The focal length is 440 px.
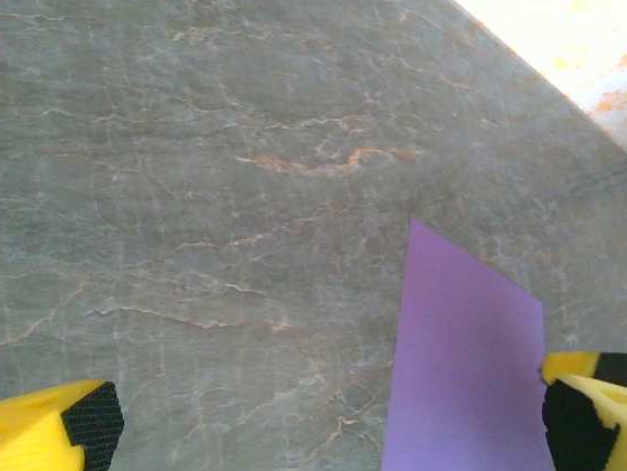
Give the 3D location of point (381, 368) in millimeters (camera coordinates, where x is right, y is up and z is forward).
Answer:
(44, -87, 285)

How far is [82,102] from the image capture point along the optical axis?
22.3cm

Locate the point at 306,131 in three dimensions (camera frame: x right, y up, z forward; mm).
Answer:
(-5, 73, 310)

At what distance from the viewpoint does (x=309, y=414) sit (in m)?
0.245

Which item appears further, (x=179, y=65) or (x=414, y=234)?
(x=414, y=234)

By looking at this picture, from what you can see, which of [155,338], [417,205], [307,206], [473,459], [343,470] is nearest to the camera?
[155,338]

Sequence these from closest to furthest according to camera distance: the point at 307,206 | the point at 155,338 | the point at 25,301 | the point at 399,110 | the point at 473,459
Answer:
the point at 25,301, the point at 155,338, the point at 307,206, the point at 473,459, the point at 399,110

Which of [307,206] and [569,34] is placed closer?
[307,206]

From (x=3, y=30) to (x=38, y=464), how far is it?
0.219 meters

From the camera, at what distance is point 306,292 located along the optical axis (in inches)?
10.58

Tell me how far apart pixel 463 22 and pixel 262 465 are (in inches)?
20.27

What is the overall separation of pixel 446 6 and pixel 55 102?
449 mm

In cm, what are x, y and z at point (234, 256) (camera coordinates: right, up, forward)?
(-4.4, -1.2, 24.7)

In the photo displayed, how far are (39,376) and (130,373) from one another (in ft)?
0.115

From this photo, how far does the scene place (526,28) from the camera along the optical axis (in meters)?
0.562

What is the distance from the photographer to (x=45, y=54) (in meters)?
0.219

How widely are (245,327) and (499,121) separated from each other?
15.68 inches

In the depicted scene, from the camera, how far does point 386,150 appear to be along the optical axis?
35.6 cm

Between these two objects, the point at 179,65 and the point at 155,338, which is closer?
the point at 155,338

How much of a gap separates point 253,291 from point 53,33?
0.553 feet

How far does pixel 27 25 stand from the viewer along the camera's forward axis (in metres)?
0.218

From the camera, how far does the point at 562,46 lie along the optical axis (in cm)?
58.5

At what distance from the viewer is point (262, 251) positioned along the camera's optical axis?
25.9cm
